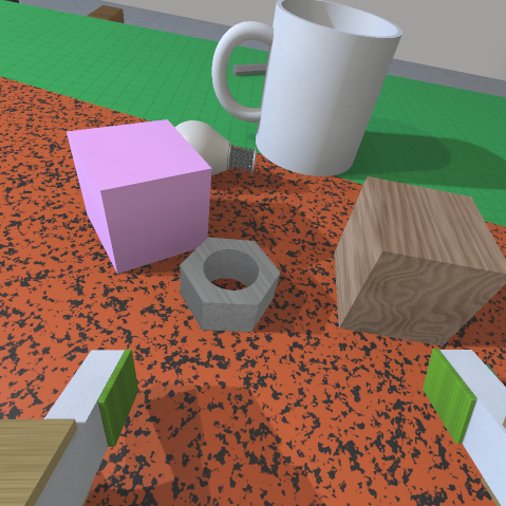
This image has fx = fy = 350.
- lateral offset of the spot at pixel column 414, row 157 from the gripper fingers?
(1) 13.0 cm right
(2) 13.0 cm left
- (1) 13.0 cm right
- The gripper needs to line up with the bulb; what side-to-side move does that take?
(1) 3.2 cm right
(2) 3.2 cm left
- (2) 3.2 cm left
- need to line up on the mug, how much each way
(1) 2.7 cm right, then 9.8 cm down
(2) 2.7 cm right, then 9.8 cm up
(3) 2.7 cm left, then 9.8 cm down
(4) 2.7 cm left, then 9.8 cm up
- (2) 2.7 cm right, then 9.8 cm up
